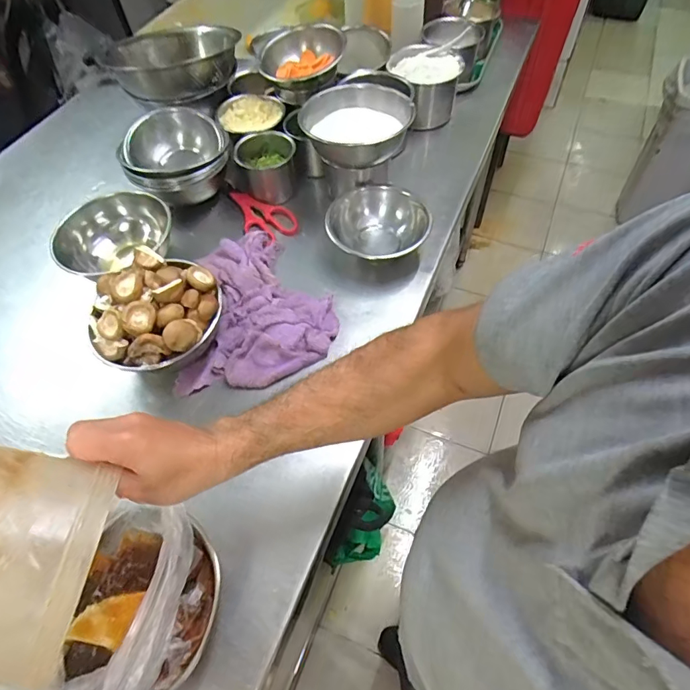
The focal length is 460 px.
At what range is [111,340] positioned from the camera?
55.5 cm

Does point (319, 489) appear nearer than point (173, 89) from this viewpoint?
Yes

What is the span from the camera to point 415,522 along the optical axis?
1.307 metres

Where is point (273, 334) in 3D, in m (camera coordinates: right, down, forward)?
(-0.094, -0.014, 0.614)

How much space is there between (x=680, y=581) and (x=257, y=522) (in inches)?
17.51

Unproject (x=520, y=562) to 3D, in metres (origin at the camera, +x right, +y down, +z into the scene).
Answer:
(0.099, 0.123, 0.262)

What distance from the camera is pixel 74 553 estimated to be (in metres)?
0.277

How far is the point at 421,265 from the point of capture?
707mm

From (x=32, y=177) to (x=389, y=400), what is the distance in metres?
0.832

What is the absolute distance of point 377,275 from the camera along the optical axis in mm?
744

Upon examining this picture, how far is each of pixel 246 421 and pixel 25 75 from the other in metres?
1.706

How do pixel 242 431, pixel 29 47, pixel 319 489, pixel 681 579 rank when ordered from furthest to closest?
pixel 29 47 > pixel 319 489 > pixel 242 431 > pixel 681 579

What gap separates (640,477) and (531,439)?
0.280 ft

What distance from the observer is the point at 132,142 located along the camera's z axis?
72.5 centimetres

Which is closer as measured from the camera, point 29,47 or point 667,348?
point 667,348

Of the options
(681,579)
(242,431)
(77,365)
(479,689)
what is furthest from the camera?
(77,365)

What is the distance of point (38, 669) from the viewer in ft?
0.884

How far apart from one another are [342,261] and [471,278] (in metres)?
1.166

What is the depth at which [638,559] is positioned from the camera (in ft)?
0.526

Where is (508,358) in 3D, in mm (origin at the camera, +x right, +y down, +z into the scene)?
(104, 9, 293)

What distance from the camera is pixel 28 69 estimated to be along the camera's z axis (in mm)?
1472

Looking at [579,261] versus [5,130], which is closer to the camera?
[579,261]

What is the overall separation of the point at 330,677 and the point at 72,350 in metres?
1.040
